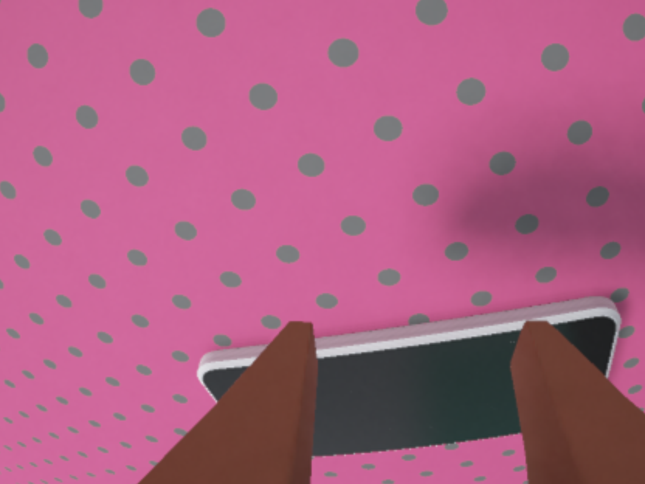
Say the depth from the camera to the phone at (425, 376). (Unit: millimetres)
157 mm
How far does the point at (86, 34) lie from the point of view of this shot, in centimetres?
10.3 cm
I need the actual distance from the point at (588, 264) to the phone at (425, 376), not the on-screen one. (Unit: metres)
0.063 m
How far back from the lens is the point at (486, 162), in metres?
0.117 m
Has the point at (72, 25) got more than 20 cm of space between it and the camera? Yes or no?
no
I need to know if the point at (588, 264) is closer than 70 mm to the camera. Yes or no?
no
